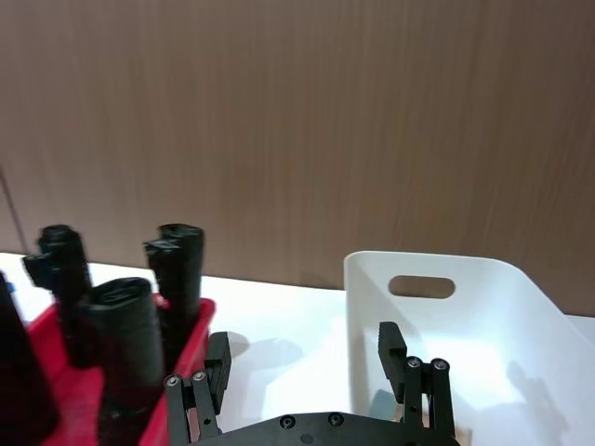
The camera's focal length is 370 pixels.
If I drew a straight line from the spot at pixel (203, 313) to the spot at pixel (360, 105), how long would it be?
[A] 31.0 cm
[B] 54.3 cm
[C] 10.1 cm
[D] 17.7 cm

A

Which is farther from the spot the photo was taken from, the spot at pixel (360, 105) or the spot at pixel (82, 152)?
[A] the spot at pixel (82, 152)
[B] the spot at pixel (360, 105)

A

Give me the range from the camera to the spot at pixel (197, 17).
[A] 31.3 cm
[B] 44.7 cm

B

How much distance separates the camera from the spot at pixel (306, 15)?
[A] 76.7 cm
[B] 42.7 cm

B

i need the depth for the spot at pixel (322, 193)
[A] 140.6 cm
[B] 30.8 cm
[C] 84.8 cm
[D] 51.1 cm

D

